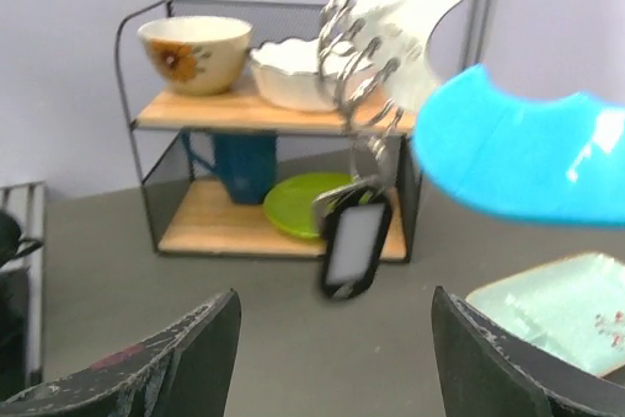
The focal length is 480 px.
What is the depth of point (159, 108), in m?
0.488
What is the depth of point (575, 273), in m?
0.540
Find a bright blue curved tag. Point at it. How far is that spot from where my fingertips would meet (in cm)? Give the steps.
Where the fingertips would meet: pixel (335, 303), depth ≈ 14.9 cm
Bright blue curved tag: pixel (582, 160), depth ≈ 9.0 cm
Forward = object depth - fingertip depth = 9.0 - 14.9 = -5.9 cm
Right of the fingertips ≈ 4.8 cm
Down from the fingertips ≈ -3.5 cm
Total distance = sqrt(forward^2 + right^2 + down^2) = sqrt((-5.9)^2 + 4.8^2 + (-3.5)^2) = 8.4 cm
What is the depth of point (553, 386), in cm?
8.3
